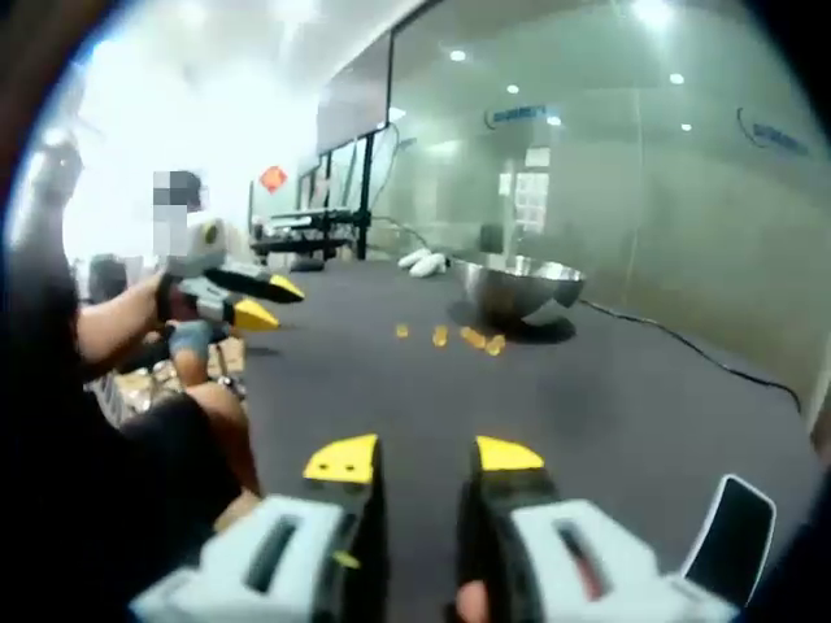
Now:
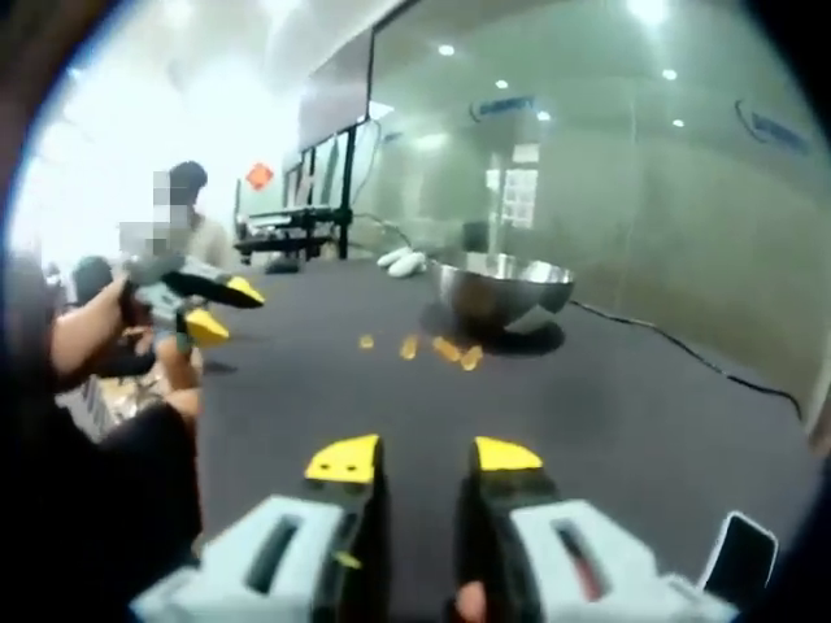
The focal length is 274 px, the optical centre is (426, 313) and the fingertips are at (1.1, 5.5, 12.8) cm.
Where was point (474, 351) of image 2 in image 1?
[497, 340]
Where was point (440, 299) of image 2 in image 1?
[466, 292]
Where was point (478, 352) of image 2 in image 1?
[501, 340]
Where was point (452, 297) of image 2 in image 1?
[477, 291]
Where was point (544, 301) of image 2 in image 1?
[558, 296]
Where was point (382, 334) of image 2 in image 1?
[414, 325]
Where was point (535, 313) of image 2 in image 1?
[550, 307]
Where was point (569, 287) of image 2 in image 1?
[580, 285]
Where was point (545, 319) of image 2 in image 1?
[558, 314]
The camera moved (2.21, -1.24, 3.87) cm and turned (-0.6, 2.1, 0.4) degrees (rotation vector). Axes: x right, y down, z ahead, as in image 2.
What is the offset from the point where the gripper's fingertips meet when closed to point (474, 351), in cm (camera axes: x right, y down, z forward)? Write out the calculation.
In image 1: (497, 340)
Lens distortion: small
Corrected for the turn = (497, 340) rotated by (0.6, -2.1, -0.4) degrees = (486, 336)
Parallax in y = 336 - 351 = -15 px
Pixels from centre = 336 - 313 = 23 px
Depth = (focal length * move down - pixels from centre * move ahead) / parallax = (274 * (-1.24) - 23 * 3.87) / (-15) = (-339.76 - 89.01) / (-15) = -428.77 / (-15) = 28.6 cm
Right of the camera ≈ 5.1 cm
Down from the camera ≈ 4.1 cm
From the fingertips = (right, down, depth) - fingertips = (5.1, 4.1, 28.6) - (1.1, 5.5, 12.8) = (4.0, -1.4, 15.8) cm
Between the fingers? no
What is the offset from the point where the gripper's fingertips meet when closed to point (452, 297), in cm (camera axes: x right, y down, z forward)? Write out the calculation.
In image 1: (477, 291)
Lens distortion: small
Corrected for the turn = (477, 291) rotated by (0.6, -2.1, -0.4) degrees = (467, 288)
Parallax in x = 467 - 452 = 15 px
Pixels from centre = 467 - 426 = 41 px
Depth = (focal length * move right - pixels from centre * move ahead) / parallax = (274 * 2.21 - 41 * 3.87) / 15 = (605.54 - 158.67) / 15 = 446.87 / 15 = 29.8 cm
Right of the camera = (x - centre x) * depth / focal length = (452 - 426) * 29.8 / 274 = 2.8 cm
Down from the camera = (y - centre y) * depth / focal length = (297 - 313) * 29.8 / 274 = -1.7 cm
From the fingertips = (right, down, depth) - fingertips = (2.8, -1.7, 29.8) - (1.1, 5.5, 12.8) = (1.7, -7.2, 17.0) cm
Between the fingers? no
